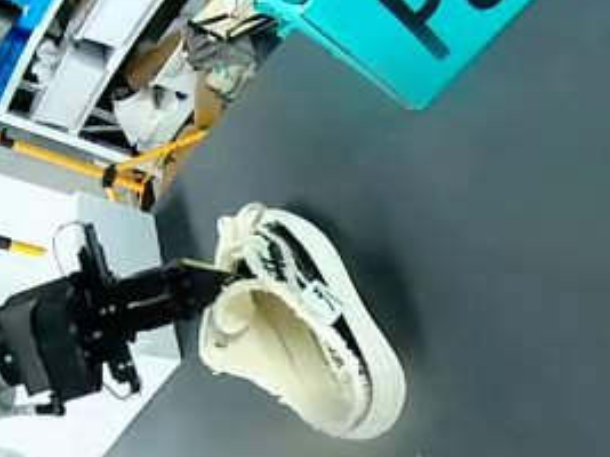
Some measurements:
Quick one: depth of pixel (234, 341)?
Depth: 0.367 meters.
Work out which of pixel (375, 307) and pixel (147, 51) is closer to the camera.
Closer: pixel (375, 307)
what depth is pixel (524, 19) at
The depth is 0.376 meters.
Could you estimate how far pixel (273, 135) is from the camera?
Pixel (273, 135) sits about 0.584 meters away.
